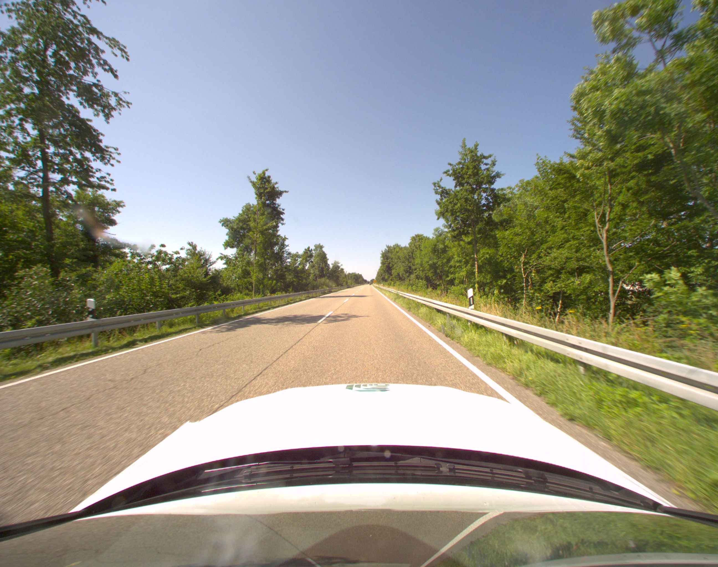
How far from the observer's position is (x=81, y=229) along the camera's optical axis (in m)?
24.8

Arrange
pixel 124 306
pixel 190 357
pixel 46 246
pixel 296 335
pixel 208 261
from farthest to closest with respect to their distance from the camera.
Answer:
pixel 208 261 → pixel 124 306 → pixel 46 246 → pixel 296 335 → pixel 190 357

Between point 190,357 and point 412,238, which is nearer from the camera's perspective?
point 190,357

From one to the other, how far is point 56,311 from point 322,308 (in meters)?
11.0

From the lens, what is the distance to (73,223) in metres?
23.8

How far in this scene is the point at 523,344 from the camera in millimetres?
5216

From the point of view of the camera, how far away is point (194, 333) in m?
8.74

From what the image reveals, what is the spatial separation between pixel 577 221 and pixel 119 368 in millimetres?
17095

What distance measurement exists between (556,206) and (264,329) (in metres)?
15.0

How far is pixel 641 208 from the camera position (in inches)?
337

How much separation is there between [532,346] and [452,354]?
1624mm

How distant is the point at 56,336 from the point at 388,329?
8.00 metres

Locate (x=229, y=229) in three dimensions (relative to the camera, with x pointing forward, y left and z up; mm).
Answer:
(37732, 18838, 7279)

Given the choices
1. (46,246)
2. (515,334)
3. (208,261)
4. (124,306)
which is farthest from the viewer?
(208,261)

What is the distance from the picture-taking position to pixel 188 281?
21.0 m

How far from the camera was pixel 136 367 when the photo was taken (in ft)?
16.8

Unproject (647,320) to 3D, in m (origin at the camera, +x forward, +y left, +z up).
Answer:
(5.90, -6.23, -0.83)

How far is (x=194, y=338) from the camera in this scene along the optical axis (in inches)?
309

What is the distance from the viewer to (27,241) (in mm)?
10873

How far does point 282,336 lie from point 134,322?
4271 millimetres

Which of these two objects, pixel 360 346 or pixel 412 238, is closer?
pixel 360 346

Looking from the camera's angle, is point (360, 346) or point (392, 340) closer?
point (360, 346)

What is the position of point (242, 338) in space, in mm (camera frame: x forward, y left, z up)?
(7679, 3466, -1598)
